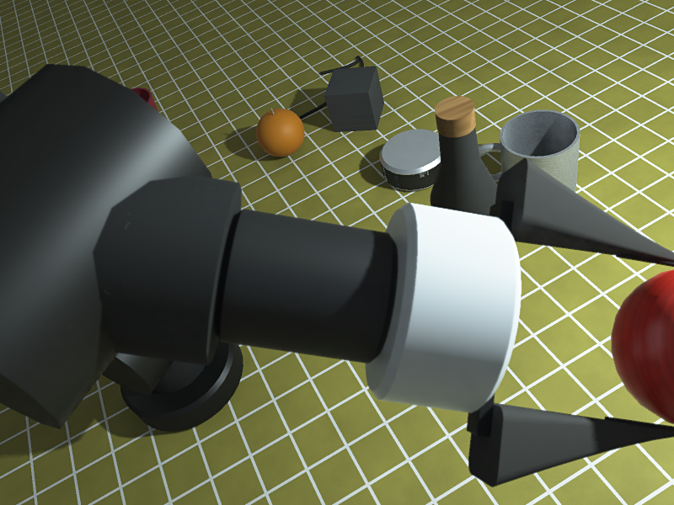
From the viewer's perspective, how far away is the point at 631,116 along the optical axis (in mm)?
745

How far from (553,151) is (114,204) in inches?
23.80

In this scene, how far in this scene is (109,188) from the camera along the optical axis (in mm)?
205

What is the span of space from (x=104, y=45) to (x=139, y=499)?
1.003 m

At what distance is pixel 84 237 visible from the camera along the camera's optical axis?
19.7 centimetres

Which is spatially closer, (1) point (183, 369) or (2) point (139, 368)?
(2) point (139, 368)

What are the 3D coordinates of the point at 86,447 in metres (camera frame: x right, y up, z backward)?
(-0.255, -0.199, -0.615)

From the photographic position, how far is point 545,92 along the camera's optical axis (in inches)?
32.12

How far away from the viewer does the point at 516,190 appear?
0.250 m

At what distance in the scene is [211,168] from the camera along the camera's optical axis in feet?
2.892

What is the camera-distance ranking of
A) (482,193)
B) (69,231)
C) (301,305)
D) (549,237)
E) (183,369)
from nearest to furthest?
1. (69,231)
2. (301,305)
3. (549,237)
4. (482,193)
5. (183,369)

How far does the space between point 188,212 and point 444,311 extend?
9.5 cm

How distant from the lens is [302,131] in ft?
2.730

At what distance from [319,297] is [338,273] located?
11mm

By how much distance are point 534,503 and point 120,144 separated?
42.8 centimetres

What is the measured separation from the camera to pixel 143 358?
0.513 meters

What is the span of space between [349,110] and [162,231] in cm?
66.1

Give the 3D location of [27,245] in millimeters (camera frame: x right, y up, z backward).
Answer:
(-96, 2, -187)

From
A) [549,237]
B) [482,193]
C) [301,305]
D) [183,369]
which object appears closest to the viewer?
[301,305]

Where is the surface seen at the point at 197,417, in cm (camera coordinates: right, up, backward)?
(-13.6, -16.1, -58.8)

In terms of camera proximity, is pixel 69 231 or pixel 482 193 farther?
pixel 482 193

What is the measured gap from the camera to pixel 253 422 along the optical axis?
588 mm
